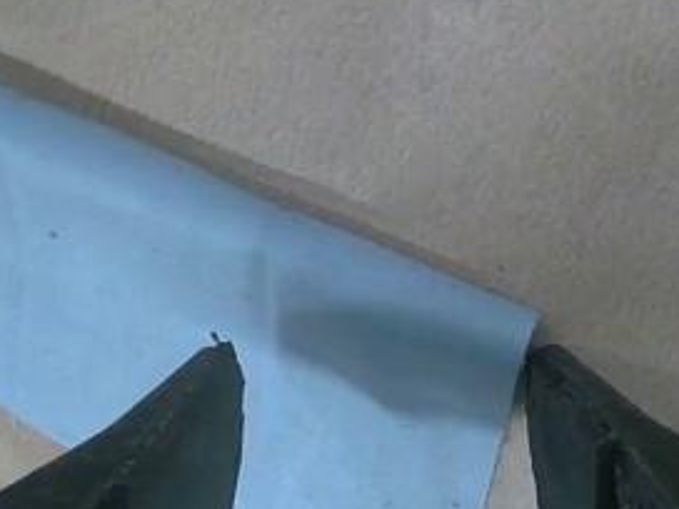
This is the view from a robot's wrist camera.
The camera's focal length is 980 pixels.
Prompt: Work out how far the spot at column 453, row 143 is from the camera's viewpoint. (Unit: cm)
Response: 14.6 centimetres

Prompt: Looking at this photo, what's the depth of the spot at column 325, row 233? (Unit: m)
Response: 0.158 metres

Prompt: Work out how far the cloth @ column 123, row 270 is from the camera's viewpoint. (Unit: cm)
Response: 17.4 centimetres

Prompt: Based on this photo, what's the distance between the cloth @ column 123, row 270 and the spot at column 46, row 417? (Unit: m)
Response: 0.039 metres

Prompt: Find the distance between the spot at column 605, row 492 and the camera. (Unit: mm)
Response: 99 millimetres

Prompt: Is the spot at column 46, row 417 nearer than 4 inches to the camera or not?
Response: No

